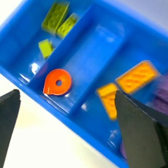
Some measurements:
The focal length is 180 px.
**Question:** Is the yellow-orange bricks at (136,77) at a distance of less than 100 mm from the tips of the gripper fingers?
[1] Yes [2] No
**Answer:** [2]

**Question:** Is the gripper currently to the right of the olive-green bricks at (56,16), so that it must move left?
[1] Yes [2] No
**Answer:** [1]

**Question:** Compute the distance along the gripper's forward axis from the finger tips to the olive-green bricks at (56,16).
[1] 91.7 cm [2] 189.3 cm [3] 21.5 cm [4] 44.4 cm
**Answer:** [3]

